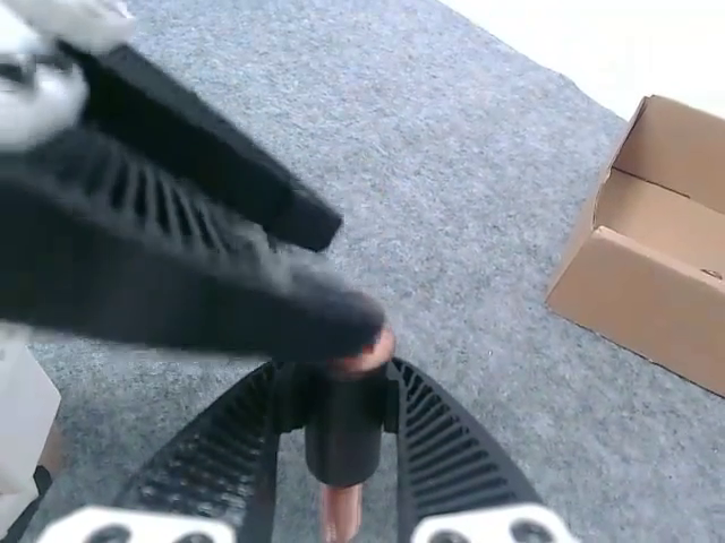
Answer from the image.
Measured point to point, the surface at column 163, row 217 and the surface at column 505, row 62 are 515 mm apart.
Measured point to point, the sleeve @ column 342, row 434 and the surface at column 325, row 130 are 312 mm apart.
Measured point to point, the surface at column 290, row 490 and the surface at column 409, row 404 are 139 mm apart.
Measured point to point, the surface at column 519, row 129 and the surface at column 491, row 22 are 191 mm apart.
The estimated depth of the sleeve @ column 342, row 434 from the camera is 121 mm.
